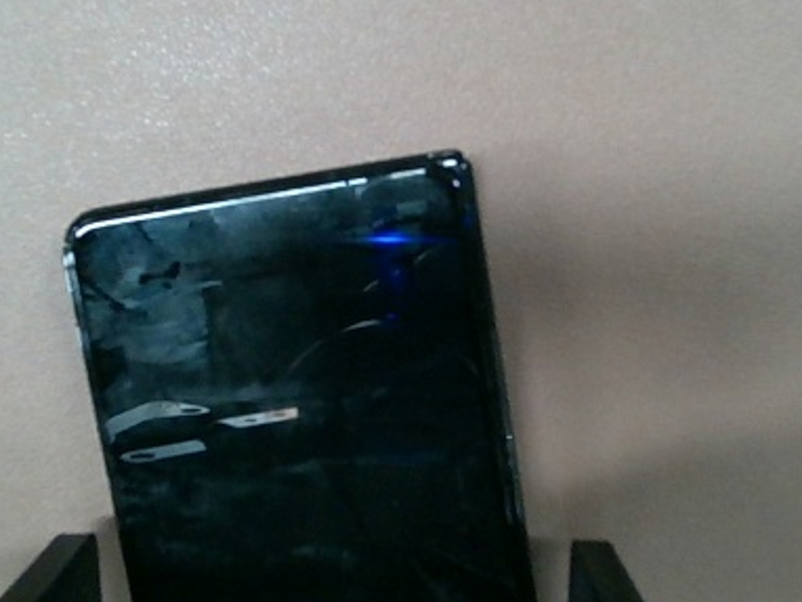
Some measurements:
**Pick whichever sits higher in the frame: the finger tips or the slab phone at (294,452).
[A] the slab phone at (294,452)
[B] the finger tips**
A

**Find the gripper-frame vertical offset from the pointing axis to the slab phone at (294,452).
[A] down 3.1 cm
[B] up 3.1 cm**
B

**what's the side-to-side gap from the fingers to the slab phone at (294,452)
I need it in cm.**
left 0.7 cm

